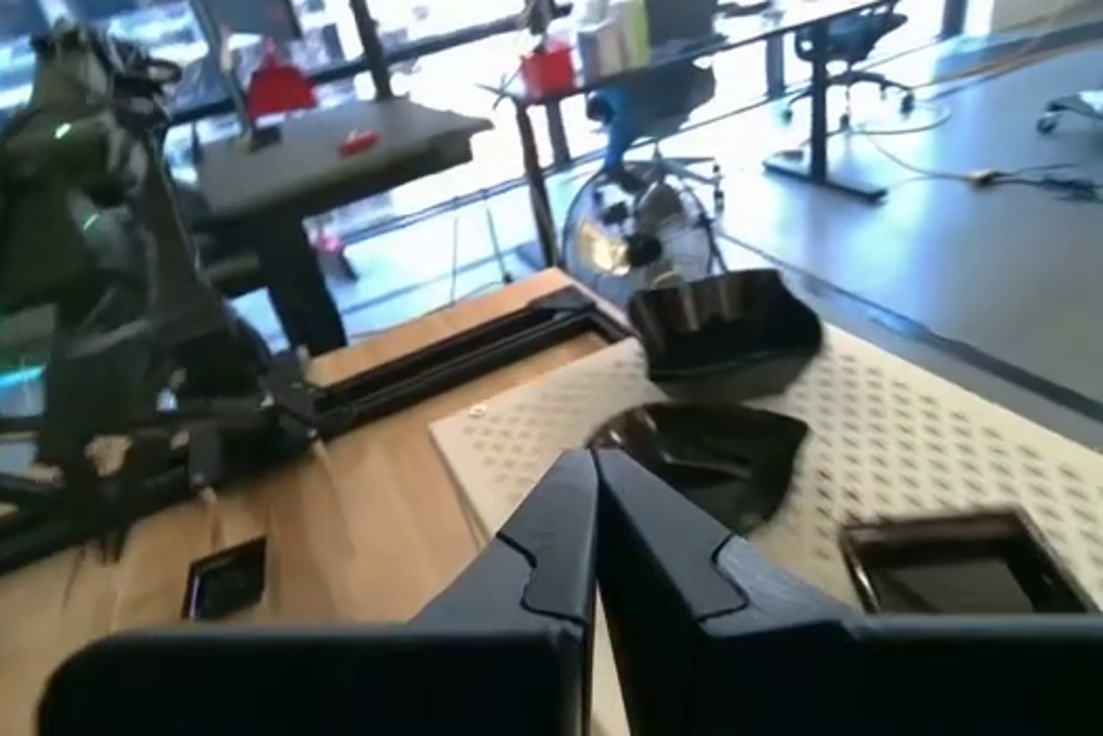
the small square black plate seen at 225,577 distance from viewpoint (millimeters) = 523
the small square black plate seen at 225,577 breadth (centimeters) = 6
